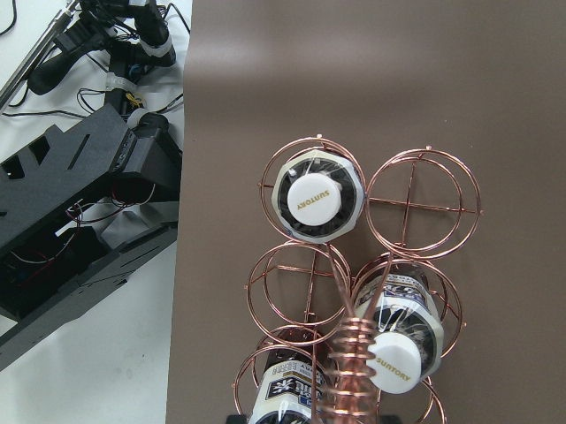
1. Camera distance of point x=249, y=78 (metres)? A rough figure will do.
0.45 m.
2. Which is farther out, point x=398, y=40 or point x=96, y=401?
Point x=96, y=401, I'd say.
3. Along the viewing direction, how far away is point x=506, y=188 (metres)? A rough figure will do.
I'd estimate 0.41 m.
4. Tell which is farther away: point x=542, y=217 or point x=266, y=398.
Point x=542, y=217, by depth.
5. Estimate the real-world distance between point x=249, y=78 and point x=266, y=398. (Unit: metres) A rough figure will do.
Somewhere around 0.33 m.
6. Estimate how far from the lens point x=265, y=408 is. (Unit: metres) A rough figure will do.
0.28 m, roughly.
